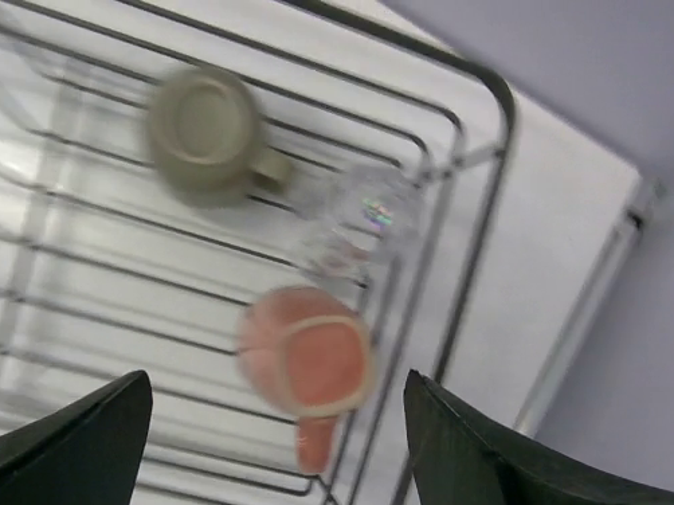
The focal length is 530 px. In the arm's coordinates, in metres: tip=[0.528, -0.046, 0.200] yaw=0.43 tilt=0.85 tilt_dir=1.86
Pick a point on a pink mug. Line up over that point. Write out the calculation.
Pink mug: at (305, 355)
Spot straight below the gripper: (255, 354)
Error right in the picture ≈ 0.020 m
Error up in the picture ≈ 0.001 m
Picture right, in the arm's axes = (cos(yaw), sin(yaw)) = (cos(0.43), sin(0.43)) = (0.909, 0.417)
Picture up, in the arm's axes = (-sin(yaw), cos(yaw)) = (-0.417, 0.909)
Move = error right · picture right + error up · picture up = 0.020 · (0.909, 0.417) + 0.001 · (-0.417, 0.909) = (0.018, 0.009) m
Goal = tip + move = (0.528, -0.046) + (0.018, 0.009) = (0.546, -0.037) m
Length of the move = √(0.018² + 0.009²) = 0.02012 m
Already lined up (within 0.02 m)? 0.02012 ≥ 0.02, so no
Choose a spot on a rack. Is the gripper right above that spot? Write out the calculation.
Rack: at (31, 269)
Spot straight below the gripper: (255, 354)
Error right in the picture ≈ -0.124 m
Error up in the picture ≈ 0.043 m
Picture right, in the arm's axes = (cos(yaw), sin(yaw)) = (cos(0.43), sin(0.43)) = (0.909, 0.417)
Picture up, in the arm's axes = (-sin(yaw), cos(yaw)) = (-0.417, 0.909)
Move = error right · picture right + error up · picture up = -0.124 · (0.909, 0.417) + 0.043 · (-0.417, 0.909) = (-0.131, -0.013) m
Goal = tip + move = (0.528, -0.046) + (-0.131, -0.013) = (0.397, -0.059) m
Length of the move = √((-0.131)² + (-0.013)²) = 0.132 m
Lined up (within 0.02 m)? 0.132 ≥ 0.02, so no
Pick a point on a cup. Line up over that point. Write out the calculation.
Cup: at (210, 151)
Spot straight below the gripper: (255, 354)
Error right in the picture ≈ -0.019 m
Error up in the picture ≈ 0.093 m
Picture right, in the arm's axes = (cos(yaw), sin(yaw)) = (cos(0.43), sin(0.43)) = (0.909, 0.417)
Picture up, in the arm's axes = (-sin(yaw), cos(yaw)) = (-0.417, 0.909)
Move = error right · picture right + error up · picture up = -0.019 · (0.909, 0.417) + 0.093 · (-0.417, 0.909) = (-0.056, 0.077) m
Goal = tip + move = (0.528, -0.046) + (-0.056, 0.077) = (0.472, 0.031) m
Length of the move = √((-0.056)² + 0.077²) = 0.095 m
Already lined up (within 0.02 m)? 0.095 ≥ 0.02, so no
